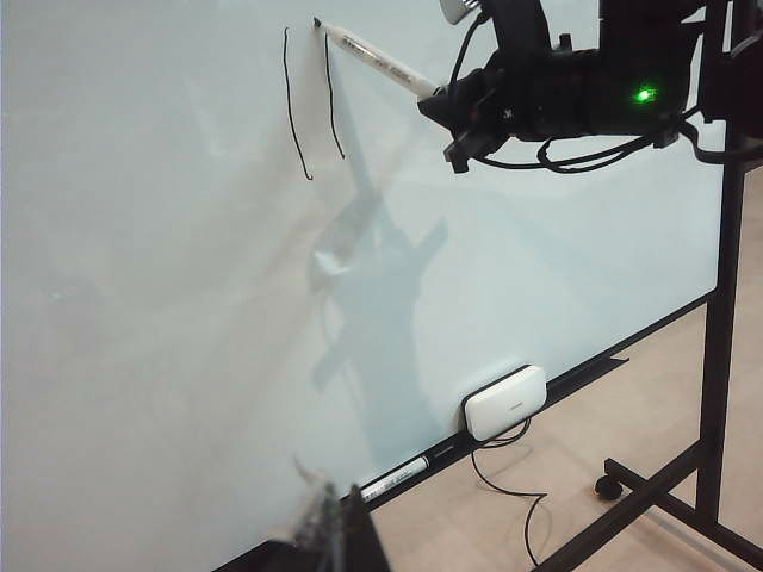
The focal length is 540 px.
State the distance between the gripper fingertips and the whiteboard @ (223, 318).
Options: 0.444 m | 0.213 m | 0.102 m | 0.049 m
0.444 m
